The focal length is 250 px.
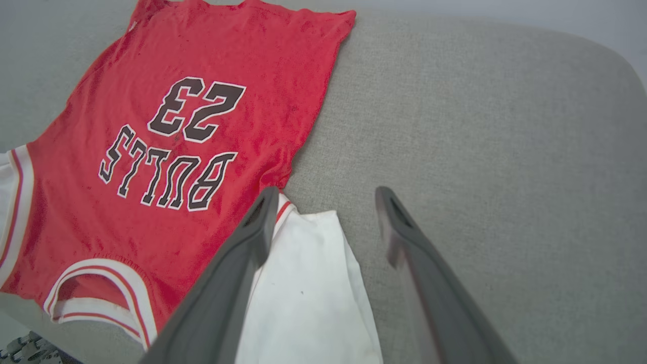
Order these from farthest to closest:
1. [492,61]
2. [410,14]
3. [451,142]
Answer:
[410,14], [492,61], [451,142]

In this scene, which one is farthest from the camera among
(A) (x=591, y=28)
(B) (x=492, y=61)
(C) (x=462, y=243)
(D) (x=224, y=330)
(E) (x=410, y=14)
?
(A) (x=591, y=28)

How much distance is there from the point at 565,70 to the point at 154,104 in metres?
0.478

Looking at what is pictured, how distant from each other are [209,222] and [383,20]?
0.320m

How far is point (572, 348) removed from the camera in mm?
182

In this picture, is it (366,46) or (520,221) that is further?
(366,46)

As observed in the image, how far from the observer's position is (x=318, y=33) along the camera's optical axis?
12.14 inches

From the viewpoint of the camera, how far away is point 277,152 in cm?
24.4

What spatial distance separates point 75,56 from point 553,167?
2.022ft

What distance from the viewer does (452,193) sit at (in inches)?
8.81

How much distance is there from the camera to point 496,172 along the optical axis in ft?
0.747

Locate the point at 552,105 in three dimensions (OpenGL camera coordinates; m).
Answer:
(0.241, 0.078, -0.250)

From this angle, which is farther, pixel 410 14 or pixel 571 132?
pixel 410 14

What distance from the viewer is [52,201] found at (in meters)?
0.264

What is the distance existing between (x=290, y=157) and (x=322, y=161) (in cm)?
3.2

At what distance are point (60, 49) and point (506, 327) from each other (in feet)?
2.156

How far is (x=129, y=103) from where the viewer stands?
293mm

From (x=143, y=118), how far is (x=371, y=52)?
0.277 metres

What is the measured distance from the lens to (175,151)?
26.1cm

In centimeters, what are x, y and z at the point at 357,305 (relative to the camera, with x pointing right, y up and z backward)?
(2.9, -10.3, -20.2)

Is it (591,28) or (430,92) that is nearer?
(430,92)

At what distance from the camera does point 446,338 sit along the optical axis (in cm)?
5.5

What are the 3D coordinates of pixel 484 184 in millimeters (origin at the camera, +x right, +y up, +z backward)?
(149, -5, -225)
